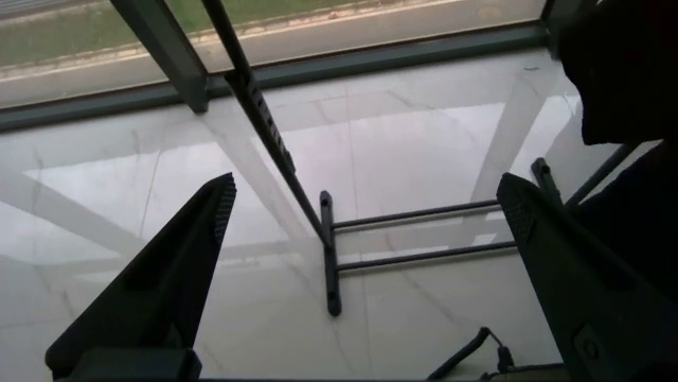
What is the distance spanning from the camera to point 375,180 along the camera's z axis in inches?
47.24

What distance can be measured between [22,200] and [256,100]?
1.401 m

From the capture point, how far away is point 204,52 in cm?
137.7

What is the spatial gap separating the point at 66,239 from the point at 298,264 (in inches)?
34.35

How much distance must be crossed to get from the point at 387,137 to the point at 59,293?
1.241m

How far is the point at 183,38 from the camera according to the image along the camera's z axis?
4.197ft

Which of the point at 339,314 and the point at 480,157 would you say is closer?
the point at 339,314

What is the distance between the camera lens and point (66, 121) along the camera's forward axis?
59.55 inches

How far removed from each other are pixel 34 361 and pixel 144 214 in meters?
0.531

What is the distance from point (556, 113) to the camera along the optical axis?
1.228m

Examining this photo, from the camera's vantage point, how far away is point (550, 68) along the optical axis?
1.317 m

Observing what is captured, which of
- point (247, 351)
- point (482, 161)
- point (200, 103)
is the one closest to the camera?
point (247, 351)

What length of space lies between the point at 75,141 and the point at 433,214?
148.6cm

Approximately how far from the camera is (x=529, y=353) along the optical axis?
90.7 cm

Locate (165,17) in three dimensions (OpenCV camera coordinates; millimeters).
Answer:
(-585, -601, 1179)

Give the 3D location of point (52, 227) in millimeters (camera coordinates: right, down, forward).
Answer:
(-1053, 129, 1276)

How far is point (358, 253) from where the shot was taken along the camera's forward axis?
3.590ft

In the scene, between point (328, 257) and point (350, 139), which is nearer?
point (328, 257)

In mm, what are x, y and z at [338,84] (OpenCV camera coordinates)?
(9, -442, 1416)

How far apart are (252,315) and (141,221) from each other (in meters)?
0.557

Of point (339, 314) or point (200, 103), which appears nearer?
point (339, 314)

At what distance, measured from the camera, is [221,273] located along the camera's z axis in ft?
3.641

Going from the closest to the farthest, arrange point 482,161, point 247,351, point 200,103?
point 247,351, point 482,161, point 200,103
